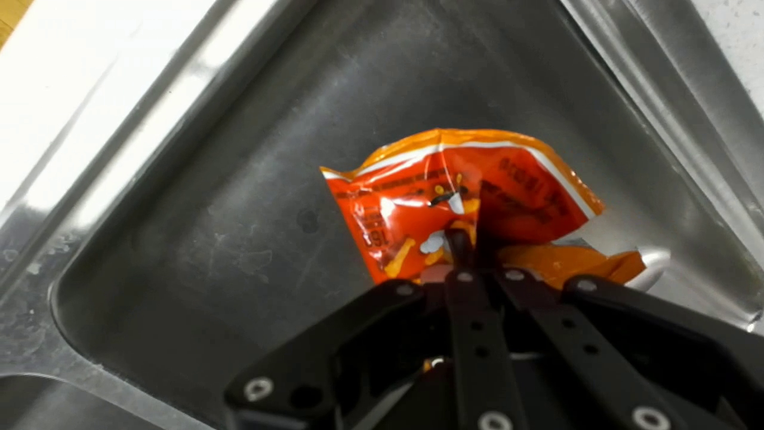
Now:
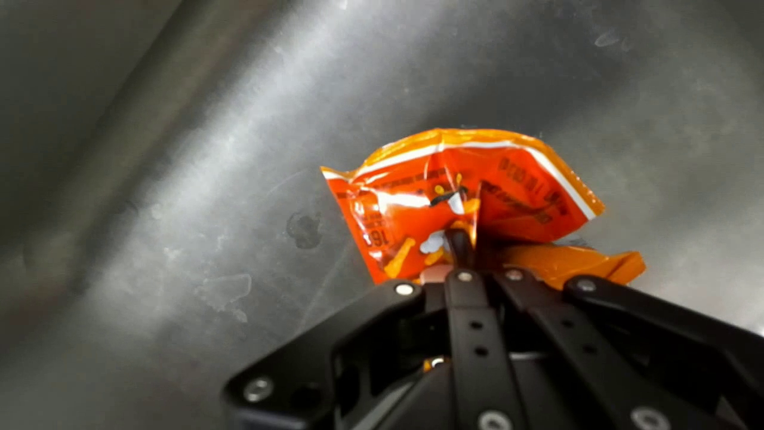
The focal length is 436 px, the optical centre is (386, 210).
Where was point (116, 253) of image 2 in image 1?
[184, 237]
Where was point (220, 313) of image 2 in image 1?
[250, 277]
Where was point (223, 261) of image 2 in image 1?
[254, 242]
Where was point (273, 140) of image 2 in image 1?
[289, 164]
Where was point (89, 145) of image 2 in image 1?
[177, 170]
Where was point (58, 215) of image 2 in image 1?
[152, 213]
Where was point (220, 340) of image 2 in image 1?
[250, 295]
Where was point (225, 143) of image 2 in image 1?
[258, 166]
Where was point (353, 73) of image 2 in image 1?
[339, 123]
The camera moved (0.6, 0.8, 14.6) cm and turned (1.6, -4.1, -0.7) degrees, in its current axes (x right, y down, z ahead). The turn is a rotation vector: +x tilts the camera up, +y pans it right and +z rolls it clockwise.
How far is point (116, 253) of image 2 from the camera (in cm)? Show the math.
Match in image 1: (184, 237)
Lens distortion: small
Corrected for the turn = (184, 237) rotated by (-1.6, 4.1, 0.7) degrees = (220, 246)
Parallax in x = 220 − 116 = 104 px
Pixels from centre = 220 − 386 = -166 px
Depth = (focal length × move right − pixels from centre × move ahead) / parallax = (436 × 0.6 − (-166) × 14.6) / 104 = (261.6 − (-2423.6)) / 104 = 2685.2 / 104 = 25.8 cm
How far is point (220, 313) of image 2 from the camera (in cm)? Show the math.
Match in image 1: (250, 277)
Lens distortion: small
Corrected for the turn = (250, 277) rotated by (-1.6, 4.1, 0.7) degrees = (282, 287)
Parallax in x = 282 − 220 = 62 px
Pixels from centre = 282 − 386 = -104 px
Depth = (focal length × move right − pixels from centre × move ahead) / parallax = (436 × 0.6 − (-104) × 14.6) / 62 = (261.6 − (-1518.4)) / 62 = 1780 / 62 = 28.7 cm
